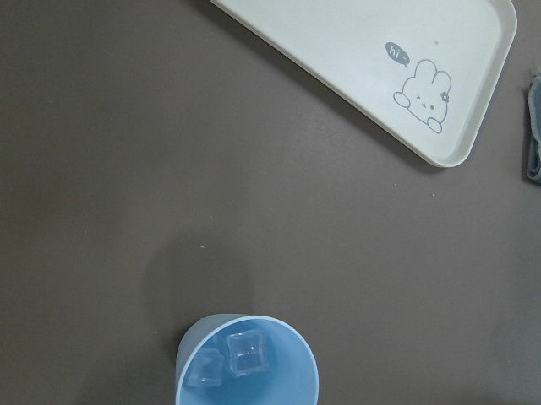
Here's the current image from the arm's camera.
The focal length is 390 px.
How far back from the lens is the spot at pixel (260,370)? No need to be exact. 26 cm
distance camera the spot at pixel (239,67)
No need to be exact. 31 cm
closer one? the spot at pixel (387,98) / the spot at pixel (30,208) the spot at pixel (30,208)
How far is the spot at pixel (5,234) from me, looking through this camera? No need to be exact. 24 cm
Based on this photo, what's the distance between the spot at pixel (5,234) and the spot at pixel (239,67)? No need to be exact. 20 cm
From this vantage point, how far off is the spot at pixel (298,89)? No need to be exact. 33 cm
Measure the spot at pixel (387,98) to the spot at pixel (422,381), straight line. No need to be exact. 25 cm
